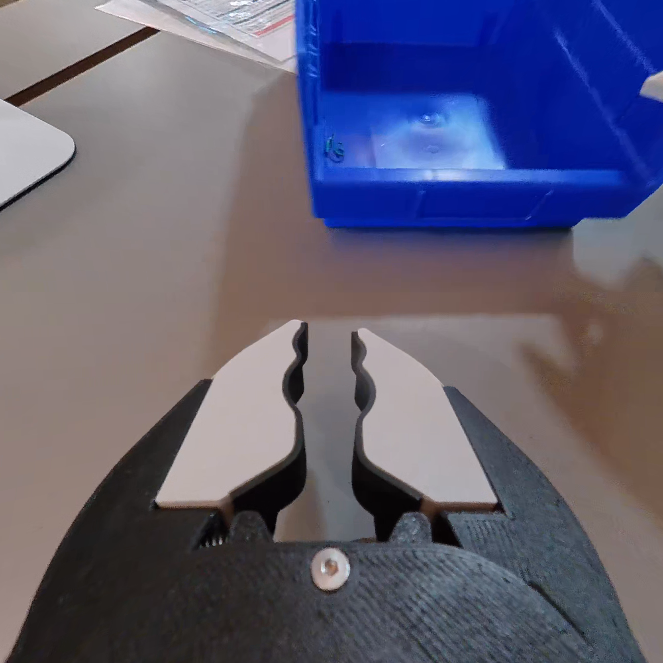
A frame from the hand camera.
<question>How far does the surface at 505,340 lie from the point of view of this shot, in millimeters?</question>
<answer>Roughly 199 millimeters.</answer>
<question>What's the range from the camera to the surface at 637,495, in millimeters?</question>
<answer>Roughly 157 millimeters.</answer>
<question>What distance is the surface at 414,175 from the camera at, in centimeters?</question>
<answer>Roughly 18.6 centimeters.</answer>
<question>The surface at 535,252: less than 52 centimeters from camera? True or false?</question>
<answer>True.</answer>
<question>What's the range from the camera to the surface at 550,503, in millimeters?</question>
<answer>Roughly 60 millimeters.</answer>
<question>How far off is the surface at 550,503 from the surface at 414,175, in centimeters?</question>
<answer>Roughly 17.5 centimeters.</answer>
